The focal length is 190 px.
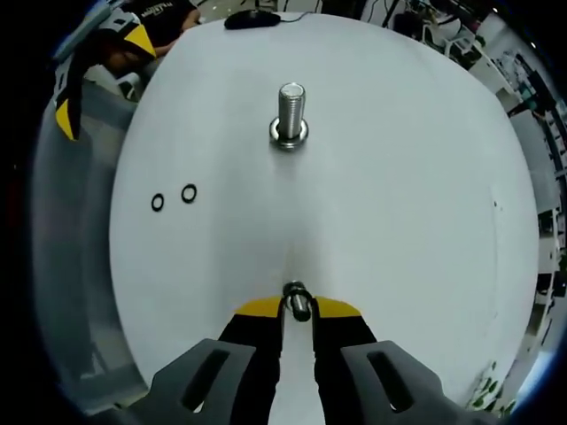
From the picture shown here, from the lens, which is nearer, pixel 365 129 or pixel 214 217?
pixel 214 217

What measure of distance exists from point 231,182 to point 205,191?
0.027 m

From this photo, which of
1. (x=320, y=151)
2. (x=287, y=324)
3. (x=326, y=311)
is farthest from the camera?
(x=320, y=151)

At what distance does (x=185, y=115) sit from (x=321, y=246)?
21.1cm

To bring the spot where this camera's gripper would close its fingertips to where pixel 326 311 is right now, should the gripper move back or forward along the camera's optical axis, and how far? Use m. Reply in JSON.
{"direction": "back", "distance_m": 0.038}

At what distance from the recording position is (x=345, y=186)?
0.168m

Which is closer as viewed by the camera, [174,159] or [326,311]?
[326,311]

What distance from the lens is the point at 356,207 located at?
165 mm

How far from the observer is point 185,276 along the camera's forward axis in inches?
5.87

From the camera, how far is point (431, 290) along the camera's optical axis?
155mm

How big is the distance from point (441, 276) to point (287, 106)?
0.769ft

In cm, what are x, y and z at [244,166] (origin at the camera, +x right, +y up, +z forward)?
(-4.2, 4.7, 16.7)

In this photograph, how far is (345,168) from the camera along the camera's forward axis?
171mm

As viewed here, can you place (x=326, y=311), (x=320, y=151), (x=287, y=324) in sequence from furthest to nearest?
1. (x=320, y=151)
2. (x=287, y=324)
3. (x=326, y=311)

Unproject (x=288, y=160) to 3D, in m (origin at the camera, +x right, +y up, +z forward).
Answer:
(-0.002, 0.052, 0.170)

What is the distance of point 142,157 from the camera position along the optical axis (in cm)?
16.6

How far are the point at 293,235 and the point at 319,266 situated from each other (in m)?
0.035

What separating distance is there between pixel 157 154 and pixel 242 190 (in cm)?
11.9

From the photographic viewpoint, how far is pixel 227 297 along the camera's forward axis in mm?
148

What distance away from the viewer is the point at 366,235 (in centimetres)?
16.2

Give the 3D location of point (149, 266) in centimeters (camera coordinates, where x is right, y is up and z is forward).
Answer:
(-14.5, -5.1, 14.8)

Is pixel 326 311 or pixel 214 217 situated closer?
pixel 326 311

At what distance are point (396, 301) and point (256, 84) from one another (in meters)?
0.287

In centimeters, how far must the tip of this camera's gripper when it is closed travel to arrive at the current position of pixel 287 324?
4.0

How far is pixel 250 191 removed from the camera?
6.44 inches

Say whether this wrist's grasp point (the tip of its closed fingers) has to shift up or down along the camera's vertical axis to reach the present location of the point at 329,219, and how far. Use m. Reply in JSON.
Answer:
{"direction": "up", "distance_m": 0.059}

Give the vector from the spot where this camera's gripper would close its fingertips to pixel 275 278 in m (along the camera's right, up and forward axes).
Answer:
(-0.016, 0.009, 0.027)
